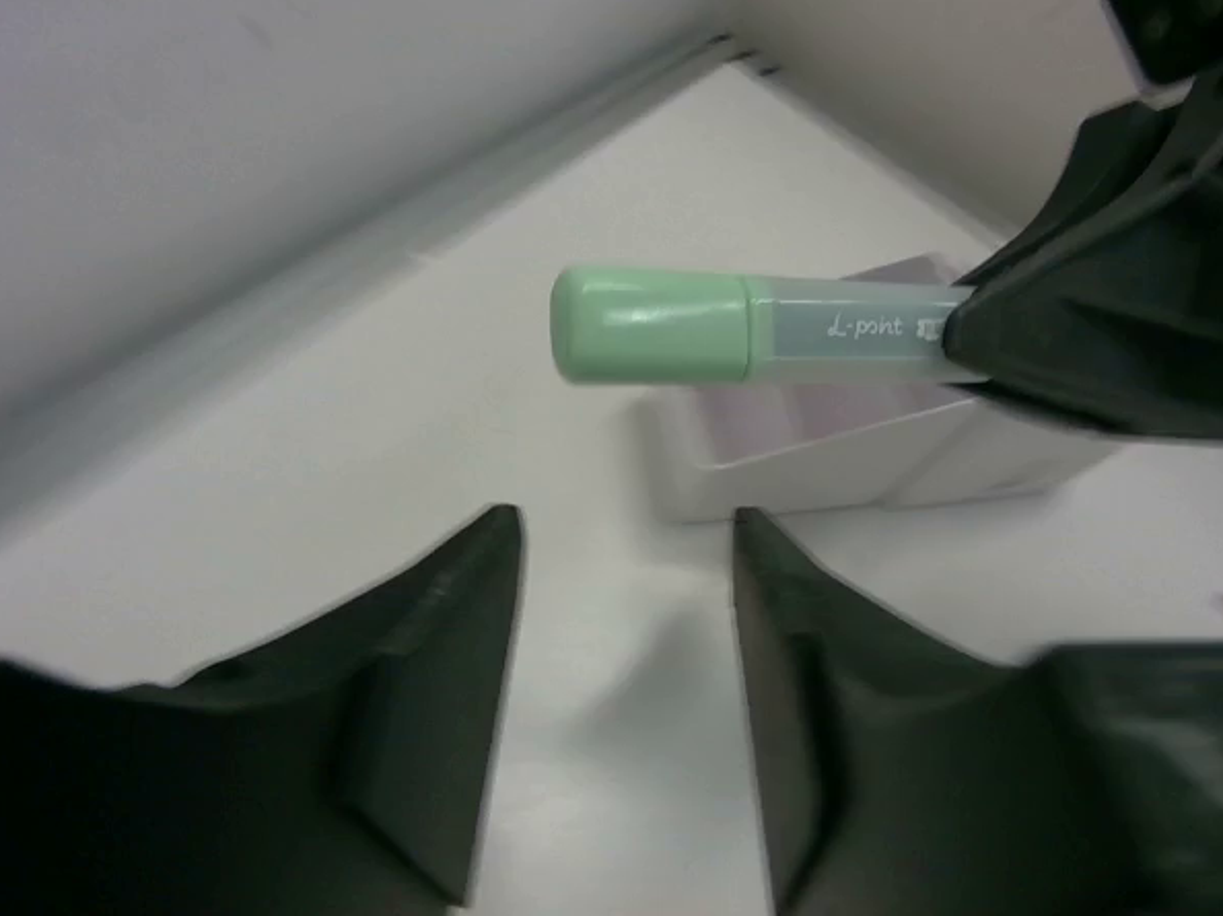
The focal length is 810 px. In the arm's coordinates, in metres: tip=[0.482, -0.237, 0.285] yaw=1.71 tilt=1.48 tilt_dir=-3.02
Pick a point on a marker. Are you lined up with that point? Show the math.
Marker: pixel (629, 328)
Where the gripper would land if it went straight down: (497, 791)
Gap right in the picture ≈ -0.003 m
Gap up in the picture ≈ 0.035 m
Picture right, in the arm's axes = (cos(yaw), sin(yaw)) = (cos(1.71), sin(1.71)) = (-0.139, 0.990)
Picture up, in the arm's axes = (-sin(yaw), cos(yaw)) = (-0.990, -0.139)
Move = gap right × picture right + gap up × picture up = -0.003 × (-0.139, 0.990) + 0.035 × (-0.990, -0.139) = (-0.034, -0.008) m
Target = tip + move = (0.482, -0.237) + (-0.034, -0.008) = (0.448, -0.245) m
Distance to move = √((-0.034)² + (-0.008)²) = 0.035 m
Lined up (within 0.02 m)? 0.035 ≥ 0.02, so no
